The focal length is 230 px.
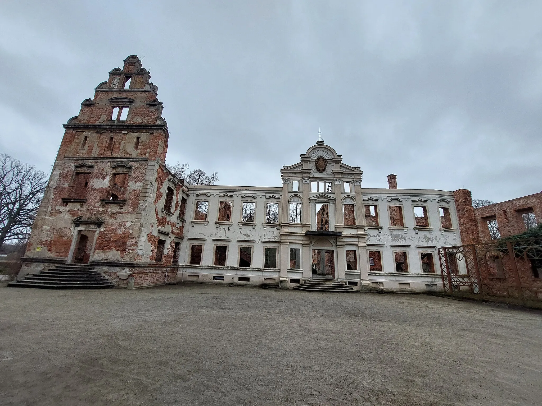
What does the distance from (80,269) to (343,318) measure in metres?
14.6

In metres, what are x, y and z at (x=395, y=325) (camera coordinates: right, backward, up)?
(3.70, -6.96, -3.63)

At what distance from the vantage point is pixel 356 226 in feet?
61.1

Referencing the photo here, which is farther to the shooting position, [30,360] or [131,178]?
[131,178]

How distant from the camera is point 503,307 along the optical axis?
1134 cm

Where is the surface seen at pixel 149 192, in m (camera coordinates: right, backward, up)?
(-7.91, -15.28, 0.68)

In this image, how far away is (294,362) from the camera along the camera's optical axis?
393cm

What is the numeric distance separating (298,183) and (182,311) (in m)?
14.6

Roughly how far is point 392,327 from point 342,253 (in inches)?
466

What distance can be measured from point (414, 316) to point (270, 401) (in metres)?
7.94

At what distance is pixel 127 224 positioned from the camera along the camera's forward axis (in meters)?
14.6

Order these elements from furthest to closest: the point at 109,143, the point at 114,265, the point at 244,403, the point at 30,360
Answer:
the point at 109,143 → the point at 114,265 → the point at 30,360 → the point at 244,403

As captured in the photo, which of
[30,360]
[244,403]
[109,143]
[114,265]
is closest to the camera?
[244,403]

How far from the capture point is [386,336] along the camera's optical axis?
5730 millimetres

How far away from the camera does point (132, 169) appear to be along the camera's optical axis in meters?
15.8

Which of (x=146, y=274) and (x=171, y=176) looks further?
(x=171, y=176)

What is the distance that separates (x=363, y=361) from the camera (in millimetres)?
4090

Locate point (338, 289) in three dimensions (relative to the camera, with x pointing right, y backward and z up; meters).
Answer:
(4.81, -16.62, -6.14)

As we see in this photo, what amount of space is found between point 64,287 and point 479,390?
16.1 meters

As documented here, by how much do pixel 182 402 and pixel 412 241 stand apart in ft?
66.2

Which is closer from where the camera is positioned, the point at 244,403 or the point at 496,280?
the point at 244,403

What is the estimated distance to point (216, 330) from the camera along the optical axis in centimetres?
557

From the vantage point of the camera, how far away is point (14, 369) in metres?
3.28
